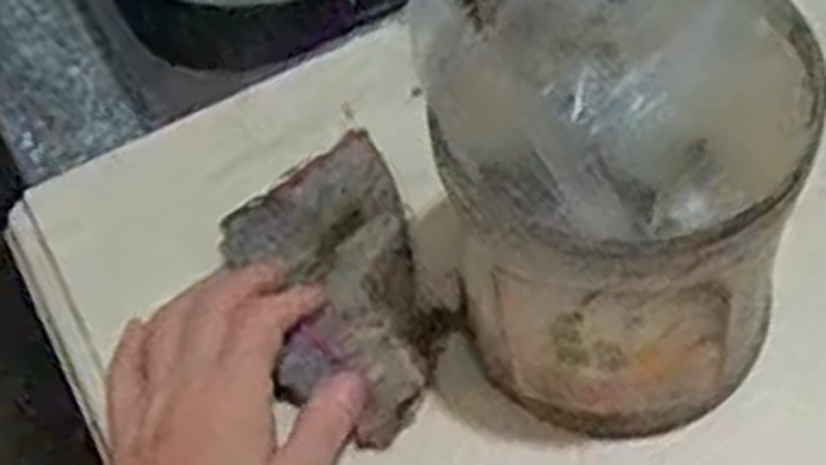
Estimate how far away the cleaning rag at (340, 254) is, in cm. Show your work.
Endpoints: (284, 175), (393, 441)
True size ≈ 12.2 cm
Size in the image = √((393 - 284)² + (441 - 175)²) = 287 px
Focal length ≈ 1290 px
Depth = focal length · true size / size in the image = 1290 · 12.2 / 287 = 54.8 cm
